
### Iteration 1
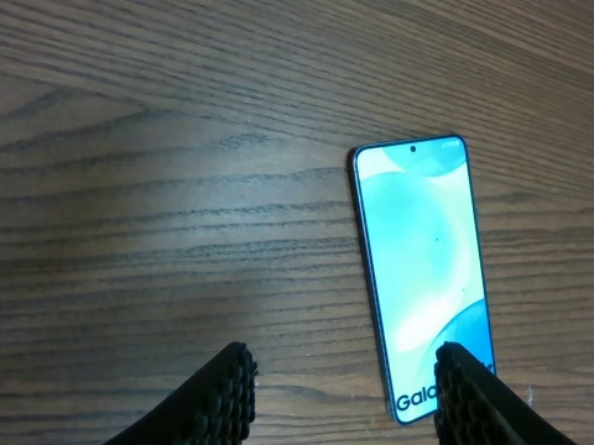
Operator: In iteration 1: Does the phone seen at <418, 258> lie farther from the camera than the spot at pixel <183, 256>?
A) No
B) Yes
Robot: B)
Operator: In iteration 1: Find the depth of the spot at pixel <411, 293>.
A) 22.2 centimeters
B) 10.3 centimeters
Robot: A)

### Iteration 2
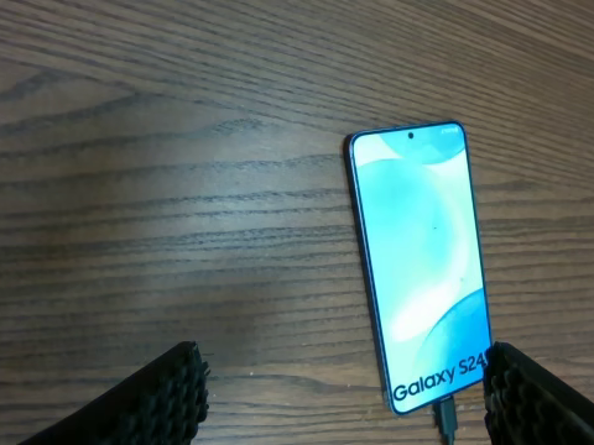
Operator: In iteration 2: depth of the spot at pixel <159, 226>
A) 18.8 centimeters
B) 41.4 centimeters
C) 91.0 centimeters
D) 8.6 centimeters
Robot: A)
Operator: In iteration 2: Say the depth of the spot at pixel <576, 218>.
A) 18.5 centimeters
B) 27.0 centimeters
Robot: B)
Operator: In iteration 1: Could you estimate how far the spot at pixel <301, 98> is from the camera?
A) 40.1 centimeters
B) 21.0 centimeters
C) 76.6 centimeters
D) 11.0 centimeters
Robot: B)
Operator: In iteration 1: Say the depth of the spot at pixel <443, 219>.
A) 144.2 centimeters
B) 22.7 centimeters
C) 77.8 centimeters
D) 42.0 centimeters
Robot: B)
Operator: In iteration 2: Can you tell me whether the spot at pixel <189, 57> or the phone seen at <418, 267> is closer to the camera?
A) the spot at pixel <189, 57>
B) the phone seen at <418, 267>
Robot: A)
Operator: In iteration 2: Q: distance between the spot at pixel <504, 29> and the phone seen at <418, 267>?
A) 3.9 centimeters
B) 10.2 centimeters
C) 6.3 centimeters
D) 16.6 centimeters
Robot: D)
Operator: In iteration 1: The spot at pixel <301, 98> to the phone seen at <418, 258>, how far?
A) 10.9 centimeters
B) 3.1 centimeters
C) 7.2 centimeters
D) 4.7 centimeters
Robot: A)
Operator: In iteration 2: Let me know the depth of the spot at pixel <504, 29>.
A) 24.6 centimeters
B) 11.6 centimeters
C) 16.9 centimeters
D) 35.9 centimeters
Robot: A)
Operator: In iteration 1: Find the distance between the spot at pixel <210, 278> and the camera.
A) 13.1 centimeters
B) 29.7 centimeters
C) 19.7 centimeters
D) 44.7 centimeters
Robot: C)
